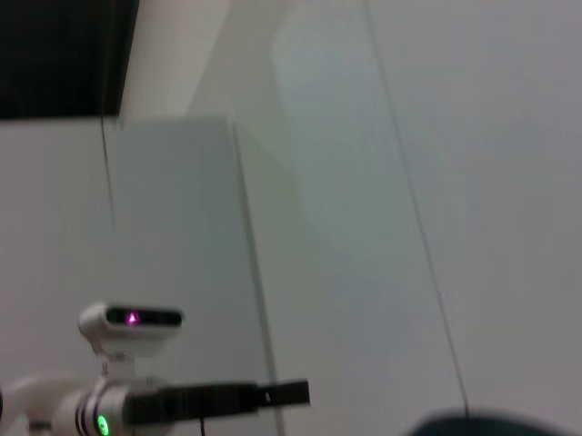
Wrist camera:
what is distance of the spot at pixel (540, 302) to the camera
From where the picture was taken, the spot at pixel (540, 302) is about 0.65 metres away.

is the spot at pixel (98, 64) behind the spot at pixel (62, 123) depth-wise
Yes.

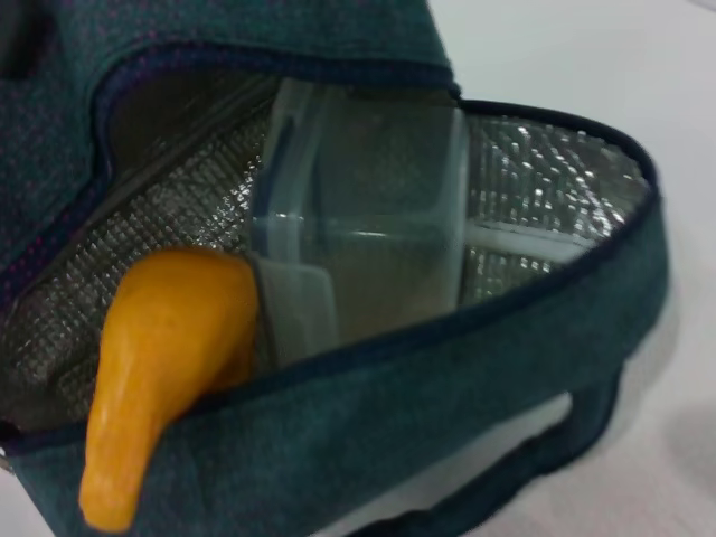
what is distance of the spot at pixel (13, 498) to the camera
From where the picture was taken, the spot at pixel (13, 498) is about 0.33 metres away.

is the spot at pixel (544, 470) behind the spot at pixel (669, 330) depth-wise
No.

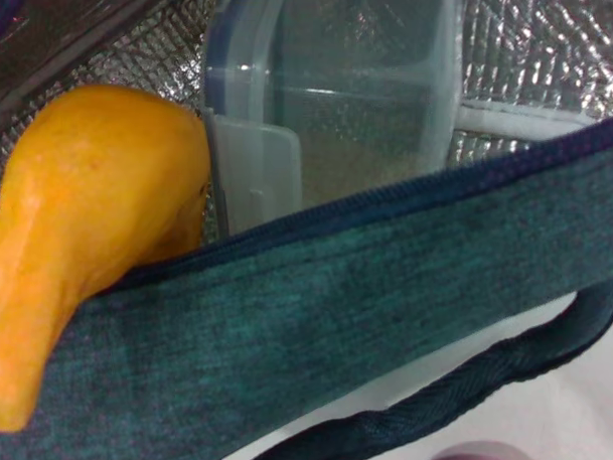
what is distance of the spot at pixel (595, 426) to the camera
From where the picture was taken, the spot at pixel (595, 426) is about 0.21 metres away.

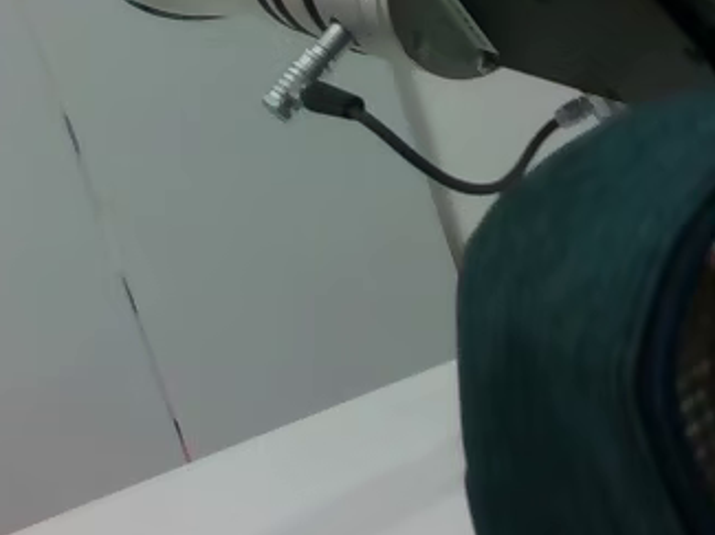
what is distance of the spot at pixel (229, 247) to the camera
From where the picture was taken, the spot at pixel (229, 247) is about 1.45 metres away.

